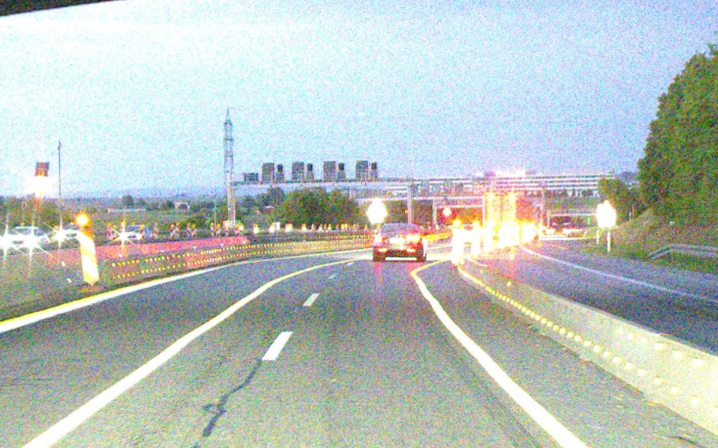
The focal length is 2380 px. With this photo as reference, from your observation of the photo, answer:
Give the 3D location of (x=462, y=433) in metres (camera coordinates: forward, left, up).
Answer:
(16.51, -0.72, -1.45)

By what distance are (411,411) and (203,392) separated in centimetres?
262

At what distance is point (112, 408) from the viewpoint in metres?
18.5

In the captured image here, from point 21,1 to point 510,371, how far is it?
759 inches

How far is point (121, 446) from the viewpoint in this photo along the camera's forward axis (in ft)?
50.4

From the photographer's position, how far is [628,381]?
2184cm

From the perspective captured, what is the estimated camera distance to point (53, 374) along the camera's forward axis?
22.0 m

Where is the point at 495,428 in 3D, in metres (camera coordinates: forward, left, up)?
(16.88, -0.97, -1.45)

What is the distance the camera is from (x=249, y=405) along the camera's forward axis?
61.6 feet

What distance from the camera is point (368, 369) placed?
23.3 metres

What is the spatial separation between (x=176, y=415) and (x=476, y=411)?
2.31 metres

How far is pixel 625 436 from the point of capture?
16337mm

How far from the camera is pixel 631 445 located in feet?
51.4

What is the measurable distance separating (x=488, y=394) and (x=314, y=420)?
2.82m

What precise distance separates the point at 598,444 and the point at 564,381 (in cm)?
616

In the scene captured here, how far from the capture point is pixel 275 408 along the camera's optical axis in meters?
18.6

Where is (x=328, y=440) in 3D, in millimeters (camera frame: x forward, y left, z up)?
(15846, 200, -1436)
